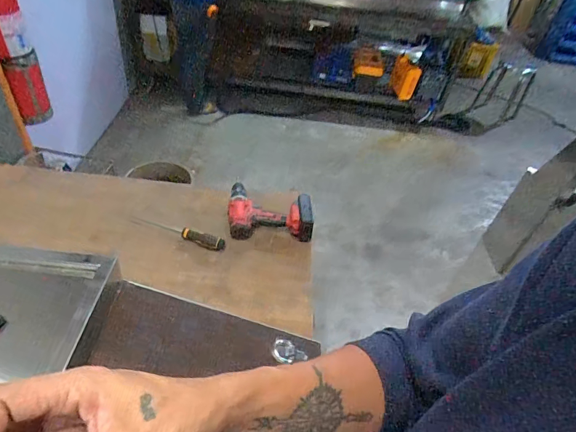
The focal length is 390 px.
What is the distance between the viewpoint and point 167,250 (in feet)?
2.858

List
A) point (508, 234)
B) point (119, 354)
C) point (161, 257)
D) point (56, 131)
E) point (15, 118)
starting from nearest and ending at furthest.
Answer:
point (119, 354), point (161, 257), point (15, 118), point (56, 131), point (508, 234)

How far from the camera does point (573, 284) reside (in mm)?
380

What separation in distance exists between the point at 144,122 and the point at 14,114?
537 mm

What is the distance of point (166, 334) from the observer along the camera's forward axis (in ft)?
1.821

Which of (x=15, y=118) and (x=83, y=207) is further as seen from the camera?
(x=15, y=118)

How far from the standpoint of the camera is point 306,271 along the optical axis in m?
0.908

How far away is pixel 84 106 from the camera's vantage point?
1.646 m

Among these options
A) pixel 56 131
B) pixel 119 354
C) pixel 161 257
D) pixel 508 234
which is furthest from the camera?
pixel 508 234

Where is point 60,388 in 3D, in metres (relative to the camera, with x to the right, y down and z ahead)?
(-0.124, 0.094, 0.204)

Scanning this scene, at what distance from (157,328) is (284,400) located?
0.327 metres

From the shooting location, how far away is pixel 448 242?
202.2cm

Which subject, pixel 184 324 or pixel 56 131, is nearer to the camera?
pixel 184 324

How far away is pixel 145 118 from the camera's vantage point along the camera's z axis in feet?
5.845

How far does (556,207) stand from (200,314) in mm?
1743

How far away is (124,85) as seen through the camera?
1625 mm

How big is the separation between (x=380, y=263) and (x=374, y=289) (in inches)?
5.97

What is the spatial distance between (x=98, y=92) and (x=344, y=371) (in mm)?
1670

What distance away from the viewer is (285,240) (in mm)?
937

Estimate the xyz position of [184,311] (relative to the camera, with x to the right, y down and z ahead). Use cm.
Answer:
(-15.6, 14.5, 57.4)

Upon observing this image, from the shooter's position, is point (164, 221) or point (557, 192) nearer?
point (164, 221)

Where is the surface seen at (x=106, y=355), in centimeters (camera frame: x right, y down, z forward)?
(-25.0, 19.2, 51.7)

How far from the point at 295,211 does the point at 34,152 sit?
1115 millimetres
